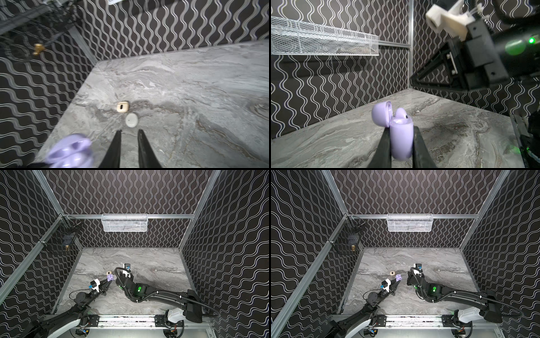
If I'm looking through this camera, how far away is point (x=151, y=131)?
A. 7 cm
B. 32 cm
C. 15 cm
-> B
What's the depth of the cream case seen at (x=122, y=107) in this frame?
A. 78 cm
B. 20 cm
C. 40 cm
D. 10 cm
-> C
Which is farther from the spot the photo was taken from, point (x=166, y=138) or point (x=222, y=64)?
A. point (x=222, y=64)
B. point (x=166, y=138)
-> A
Along the viewing direction, how far away is point (x=118, y=126)?
A. 117 cm
B. 66 cm
C. 21 cm
D. 37 cm
-> D
Estimate the distance that separates point (x=151, y=131) and the cream case seen at (x=122, y=107).
A. 2 cm
B. 7 cm
C. 3 cm
D. 14 cm
-> D
Distance from camera to point (x=141, y=89): does it exceed 110 cm?
A. Yes
B. No
-> B
Depth reading at point (x=70, y=124)?
A. 26 cm
B. 79 cm
C. 15 cm
D. 46 cm
-> D
Give me the depth of point (x=187, y=158).
A. 26 cm
B. 12 cm
-> A
